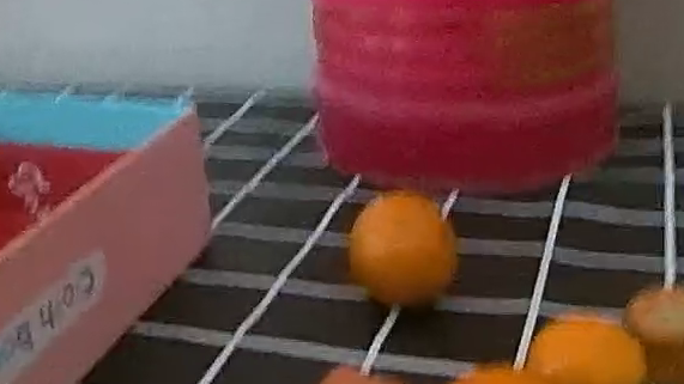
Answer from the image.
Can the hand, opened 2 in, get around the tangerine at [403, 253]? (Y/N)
Y

